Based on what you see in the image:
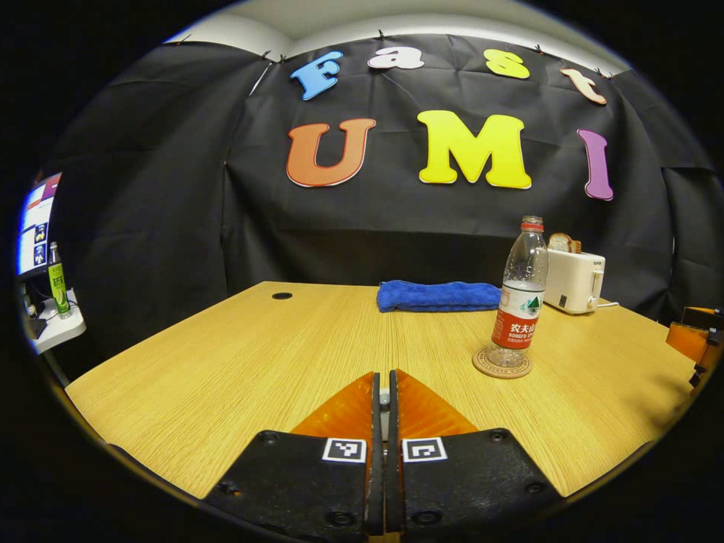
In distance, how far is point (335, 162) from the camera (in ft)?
2.24

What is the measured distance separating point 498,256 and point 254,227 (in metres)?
0.80

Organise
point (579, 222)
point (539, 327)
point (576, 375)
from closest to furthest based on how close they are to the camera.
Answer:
point (576, 375), point (539, 327), point (579, 222)

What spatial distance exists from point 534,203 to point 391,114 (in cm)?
55.0

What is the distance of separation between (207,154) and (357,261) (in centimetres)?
73.3

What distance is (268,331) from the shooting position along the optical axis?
38.2 cm

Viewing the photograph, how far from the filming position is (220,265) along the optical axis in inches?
30.83

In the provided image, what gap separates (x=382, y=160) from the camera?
64.2cm

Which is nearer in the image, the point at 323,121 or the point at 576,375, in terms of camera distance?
the point at 576,375

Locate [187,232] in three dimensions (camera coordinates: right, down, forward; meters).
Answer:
(-0.595, -0.149, 0.647)

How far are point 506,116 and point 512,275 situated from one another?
66.9 cm

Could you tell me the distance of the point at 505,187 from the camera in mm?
548

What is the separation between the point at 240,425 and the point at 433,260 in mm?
603

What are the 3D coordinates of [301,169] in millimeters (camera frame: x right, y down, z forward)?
(-208, -380, 713)

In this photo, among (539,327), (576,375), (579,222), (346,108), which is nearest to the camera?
(576,375)

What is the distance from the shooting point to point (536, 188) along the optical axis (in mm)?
521

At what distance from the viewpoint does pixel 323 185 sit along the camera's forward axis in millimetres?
697

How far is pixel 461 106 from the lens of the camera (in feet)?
1.78

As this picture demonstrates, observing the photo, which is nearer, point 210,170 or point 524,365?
point 524,365

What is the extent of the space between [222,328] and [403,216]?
1.744 feet

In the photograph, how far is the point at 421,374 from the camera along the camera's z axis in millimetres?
267

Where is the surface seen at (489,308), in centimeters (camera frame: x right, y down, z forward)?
(28.1, 9.5, 47.6)

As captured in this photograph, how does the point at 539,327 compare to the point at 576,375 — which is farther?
the point at 539,327
